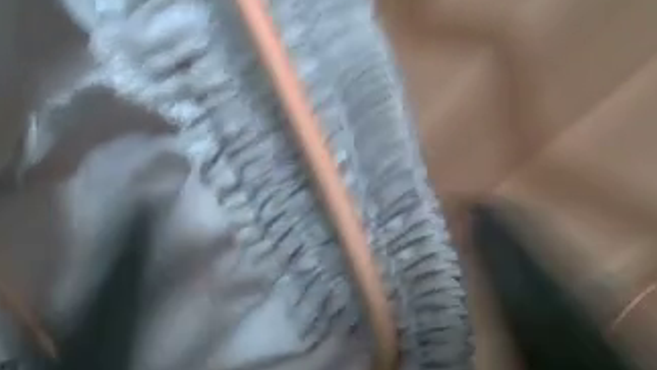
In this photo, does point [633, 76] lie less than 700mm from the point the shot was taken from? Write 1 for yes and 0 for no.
1

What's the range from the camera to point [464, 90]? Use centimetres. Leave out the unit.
59.6

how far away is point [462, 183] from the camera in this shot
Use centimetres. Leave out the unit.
62.5

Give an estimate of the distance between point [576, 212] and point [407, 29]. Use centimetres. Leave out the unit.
21.6

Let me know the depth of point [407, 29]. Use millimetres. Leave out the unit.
601

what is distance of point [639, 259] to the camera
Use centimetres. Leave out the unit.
58.2

